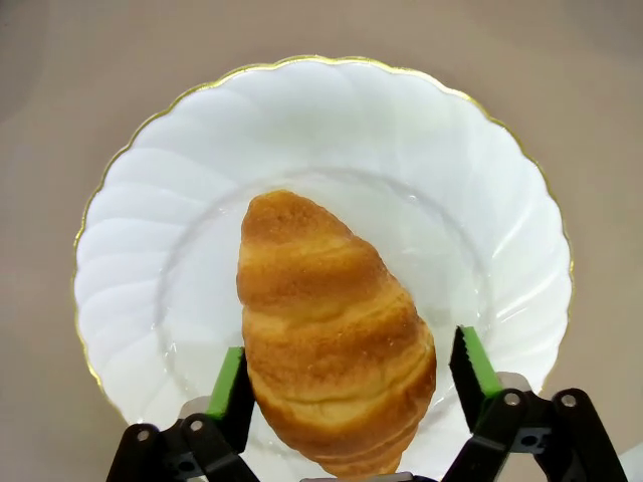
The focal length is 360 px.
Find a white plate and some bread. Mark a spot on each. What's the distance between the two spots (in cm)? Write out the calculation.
White plate: at (482, 201), depth ≈ 12.8 cm
Bread: at (332, 341), depth ≈ 10.9 cm
Gap across the image ≈ 7.4 cm
Depth gap = 12.8 − 10.9 = 1.9 cm
Straight-line distance = √(gap across the image² + depth gap²) = √(7.4² + 1.9²) = 7.6 cm
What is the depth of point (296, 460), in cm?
17.1
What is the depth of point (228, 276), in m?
0.140
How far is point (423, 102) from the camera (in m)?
0.114
